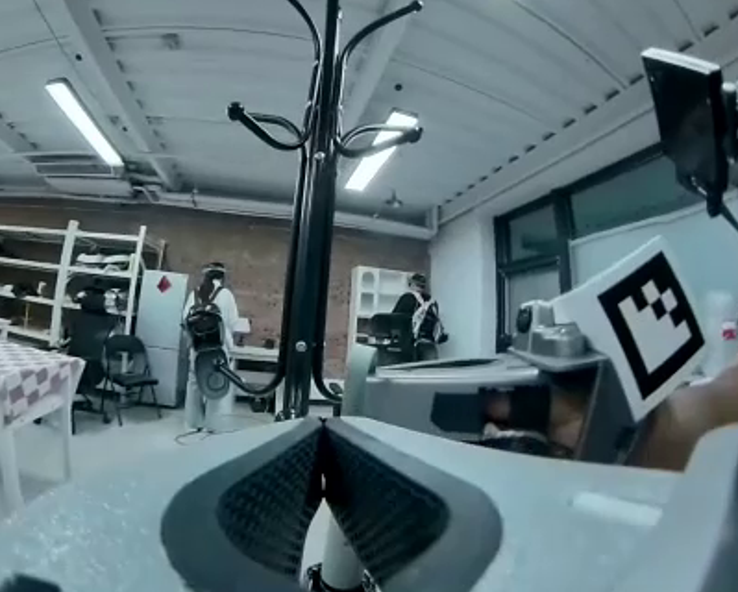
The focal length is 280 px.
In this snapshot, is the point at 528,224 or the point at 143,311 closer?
the point at 143,311

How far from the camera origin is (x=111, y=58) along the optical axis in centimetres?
107.6

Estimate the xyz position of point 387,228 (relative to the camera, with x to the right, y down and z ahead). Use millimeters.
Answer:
(278, -970, 3964)

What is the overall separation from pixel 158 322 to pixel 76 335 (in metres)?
0.853

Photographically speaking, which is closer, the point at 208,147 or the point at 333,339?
the point at 208,147

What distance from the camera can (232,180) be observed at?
324.2 cm

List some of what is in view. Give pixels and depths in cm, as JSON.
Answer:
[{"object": "rack", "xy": [319, 185], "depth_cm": 33.2}]

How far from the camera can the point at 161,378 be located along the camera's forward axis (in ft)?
8.000

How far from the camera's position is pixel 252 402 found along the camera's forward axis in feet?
10.209

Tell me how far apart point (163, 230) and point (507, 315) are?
458.7 cm

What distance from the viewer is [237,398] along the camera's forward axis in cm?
323.2

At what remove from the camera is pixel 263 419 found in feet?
9.231

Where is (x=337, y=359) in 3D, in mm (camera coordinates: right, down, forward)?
(-422, 889, 3799)

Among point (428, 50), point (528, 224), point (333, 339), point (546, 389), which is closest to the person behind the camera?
point (546, 389)

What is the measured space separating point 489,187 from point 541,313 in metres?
3.502

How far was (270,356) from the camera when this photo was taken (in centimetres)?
301.2

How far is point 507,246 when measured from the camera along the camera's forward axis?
3495 millimetres

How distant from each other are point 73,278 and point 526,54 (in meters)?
5.005
